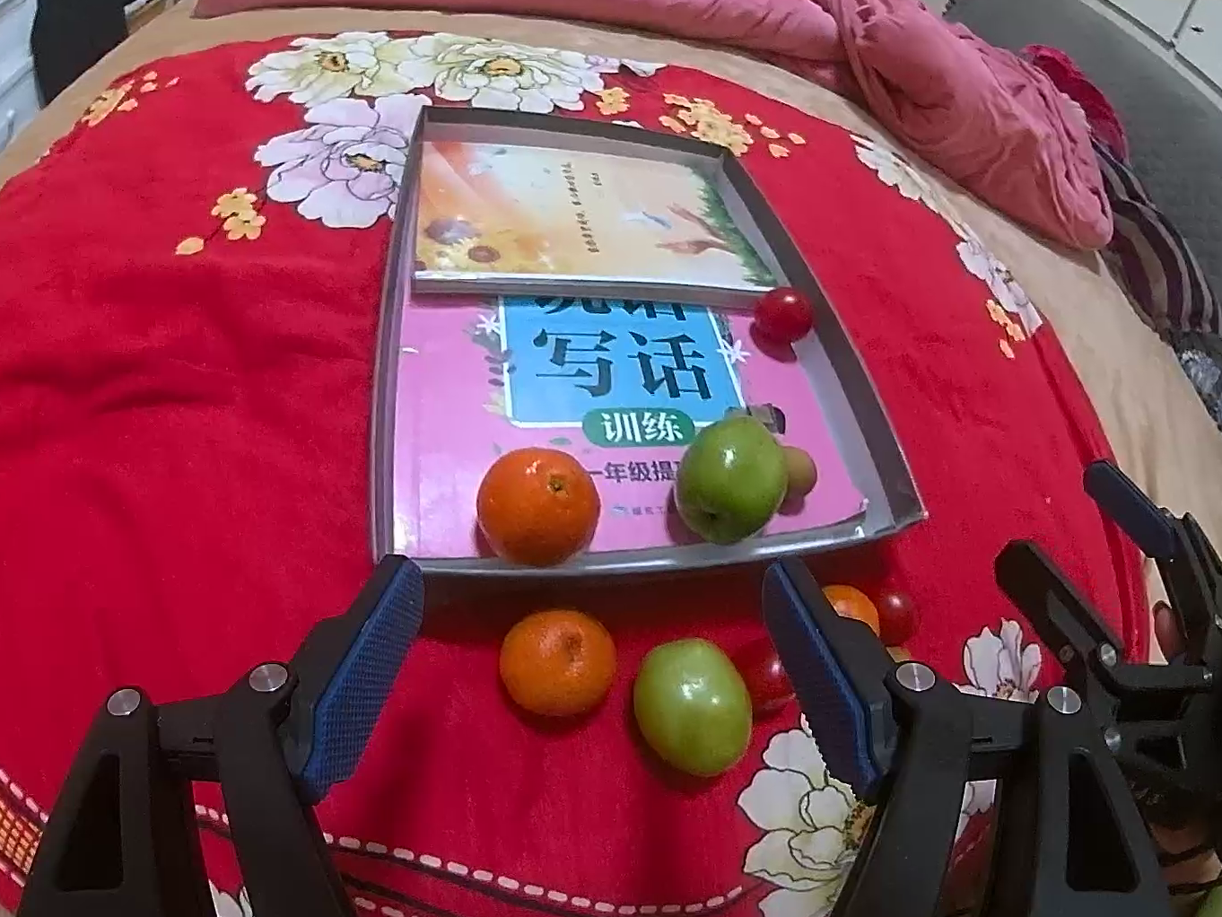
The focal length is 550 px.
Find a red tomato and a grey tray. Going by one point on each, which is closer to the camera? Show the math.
Red tomato: pixel (782, 313), depth ≈ 28.3 cm
Grey tray: pixel (870, 414), depth ≈ 25.5 cm
Compare the depths: 25.5 < 28.3
Answer: grey tray
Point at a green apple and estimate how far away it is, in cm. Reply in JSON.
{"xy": [693, 703], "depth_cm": 16.4}
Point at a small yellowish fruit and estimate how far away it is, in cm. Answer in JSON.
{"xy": [800, 470], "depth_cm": 22.7}
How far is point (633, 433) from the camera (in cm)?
24.0
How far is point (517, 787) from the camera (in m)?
0.154
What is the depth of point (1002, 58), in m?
0.816
